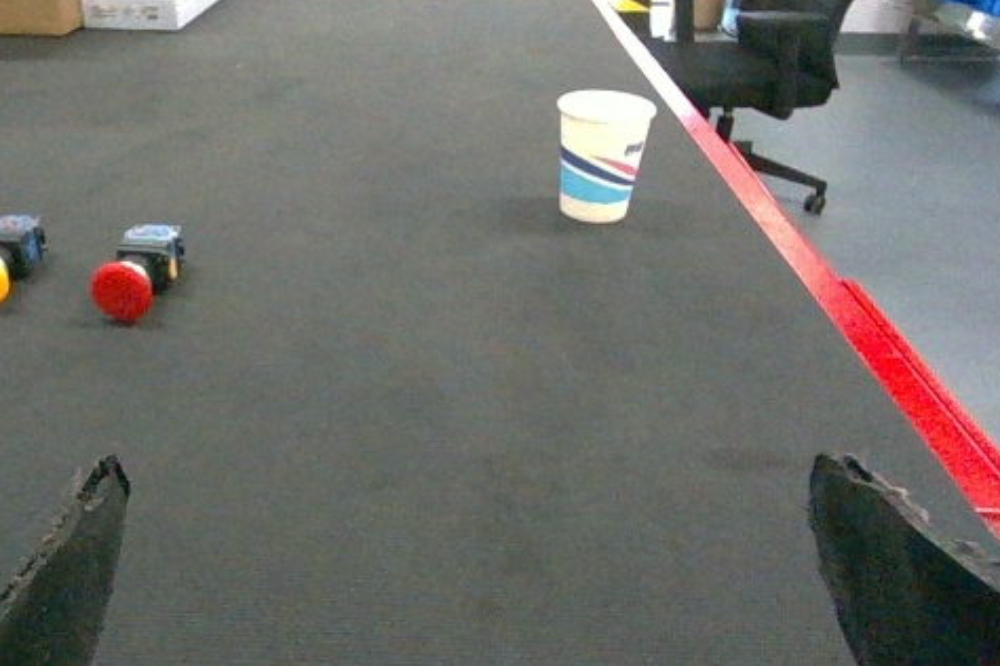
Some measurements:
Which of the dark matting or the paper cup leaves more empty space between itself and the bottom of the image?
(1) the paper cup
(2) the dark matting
(1) the paper cup
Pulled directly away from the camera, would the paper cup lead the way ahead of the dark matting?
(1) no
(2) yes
(2) yes
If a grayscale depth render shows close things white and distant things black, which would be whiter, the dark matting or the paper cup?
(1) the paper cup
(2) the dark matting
(2) the dark matting
